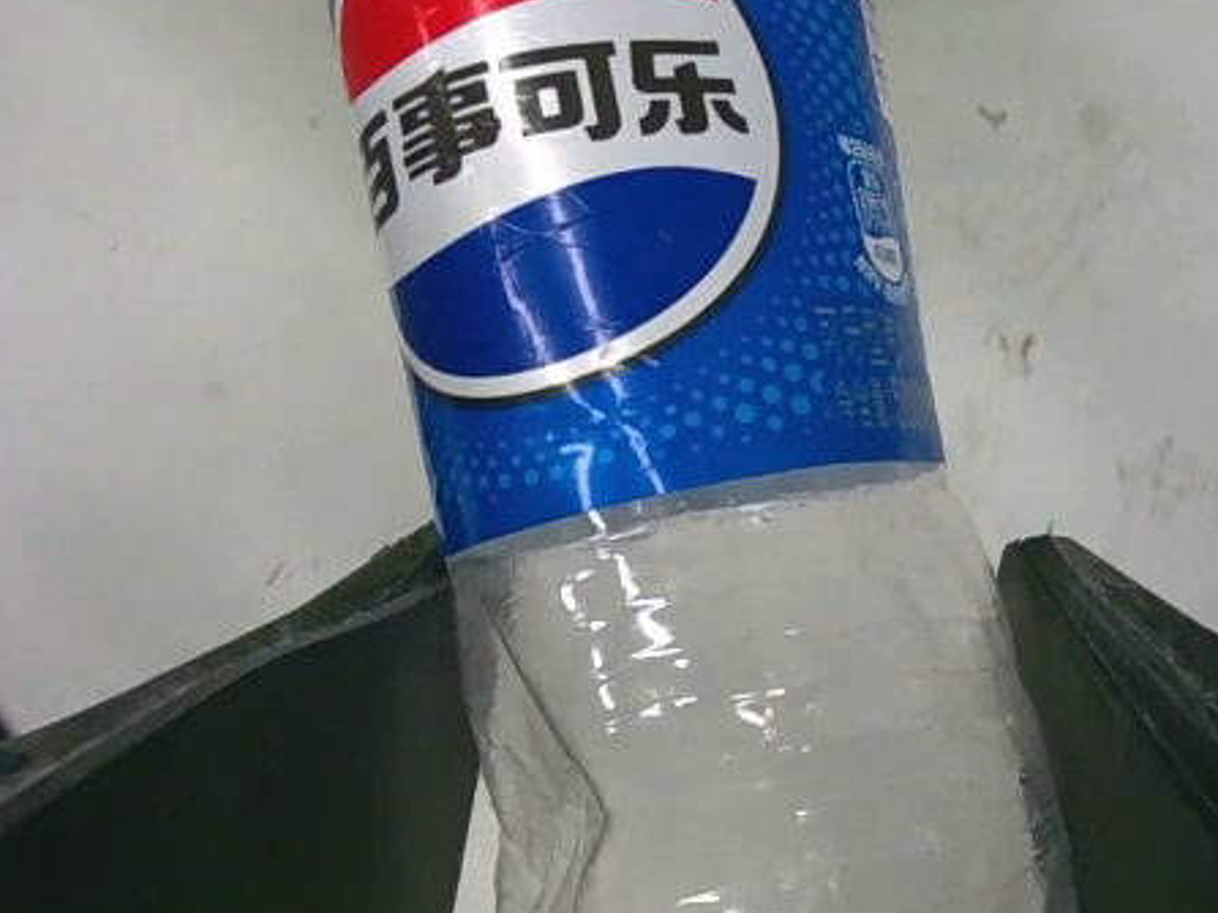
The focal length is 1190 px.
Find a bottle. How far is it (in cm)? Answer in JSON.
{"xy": [780, 854], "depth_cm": 10.3}
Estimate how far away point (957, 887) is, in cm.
10.8
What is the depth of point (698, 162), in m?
0.11
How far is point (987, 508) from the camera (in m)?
0.41
